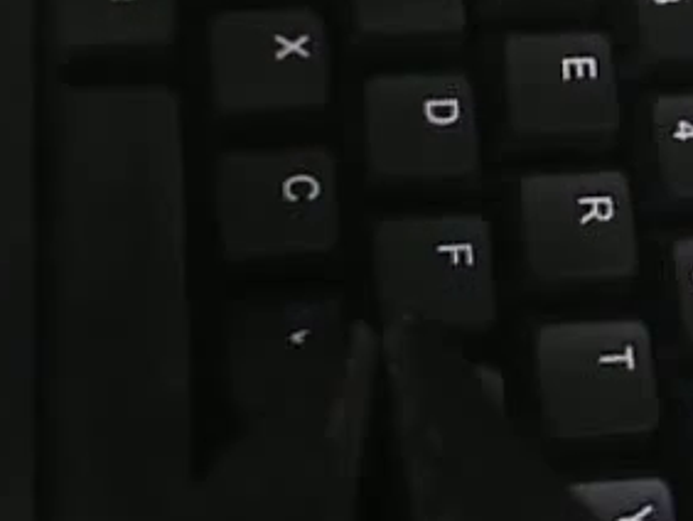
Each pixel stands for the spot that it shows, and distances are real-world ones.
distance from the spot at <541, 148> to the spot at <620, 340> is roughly 26 mm
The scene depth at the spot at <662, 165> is 155 mm.
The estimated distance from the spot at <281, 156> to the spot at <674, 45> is 54 mm.
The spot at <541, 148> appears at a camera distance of 156 mm.
